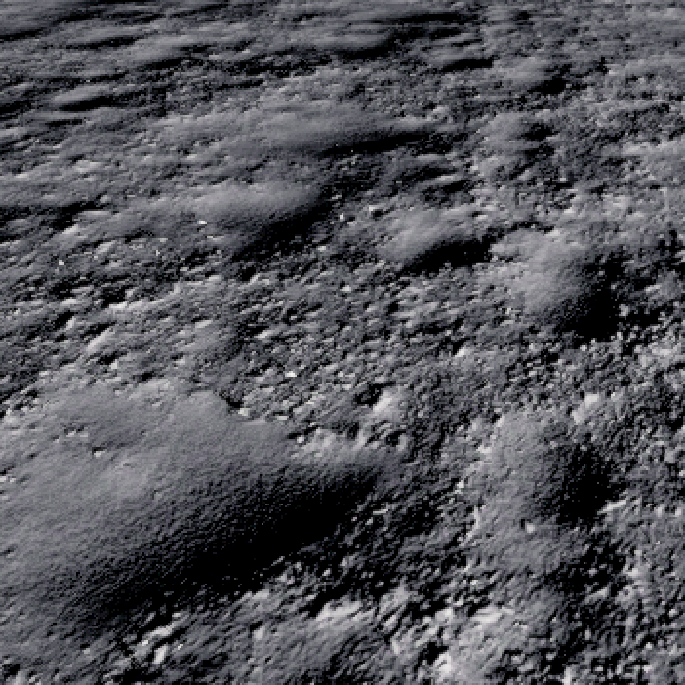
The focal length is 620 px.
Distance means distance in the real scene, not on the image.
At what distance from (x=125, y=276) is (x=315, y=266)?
114 centimetres

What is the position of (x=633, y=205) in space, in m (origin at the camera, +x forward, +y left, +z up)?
(4.59, -2.20, 1.02)

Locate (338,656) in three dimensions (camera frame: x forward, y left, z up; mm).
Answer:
(2082, 10, -1099)

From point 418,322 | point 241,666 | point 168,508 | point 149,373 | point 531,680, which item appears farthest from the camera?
point 418,322

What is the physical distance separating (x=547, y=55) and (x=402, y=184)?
3.86 metres

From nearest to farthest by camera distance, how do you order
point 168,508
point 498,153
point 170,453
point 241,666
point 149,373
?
point 241,666, point 168,508, point 170,453, point 149,373, point 498,153

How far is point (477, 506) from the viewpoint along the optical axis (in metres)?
2.53

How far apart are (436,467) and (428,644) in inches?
32.5

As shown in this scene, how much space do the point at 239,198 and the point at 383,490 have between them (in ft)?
9.69

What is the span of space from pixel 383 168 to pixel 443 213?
88cm

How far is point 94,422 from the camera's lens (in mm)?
3096

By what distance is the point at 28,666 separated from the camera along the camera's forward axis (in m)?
2.17

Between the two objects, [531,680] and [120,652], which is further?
[120,652]

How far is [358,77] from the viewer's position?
7054mm

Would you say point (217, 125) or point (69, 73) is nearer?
point (217, 125)

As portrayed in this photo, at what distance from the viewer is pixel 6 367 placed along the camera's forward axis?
346 centimetres

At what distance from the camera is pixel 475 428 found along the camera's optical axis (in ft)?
9.48

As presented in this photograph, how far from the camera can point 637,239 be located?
421cm

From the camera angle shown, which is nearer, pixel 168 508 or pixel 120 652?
pixel 120 652

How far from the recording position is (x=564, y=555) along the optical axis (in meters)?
2.30

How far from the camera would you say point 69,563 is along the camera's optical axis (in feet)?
8.14

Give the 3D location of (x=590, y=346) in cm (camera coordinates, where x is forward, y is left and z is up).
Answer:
(332, -138, -2)

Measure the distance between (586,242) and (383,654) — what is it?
3.16 m
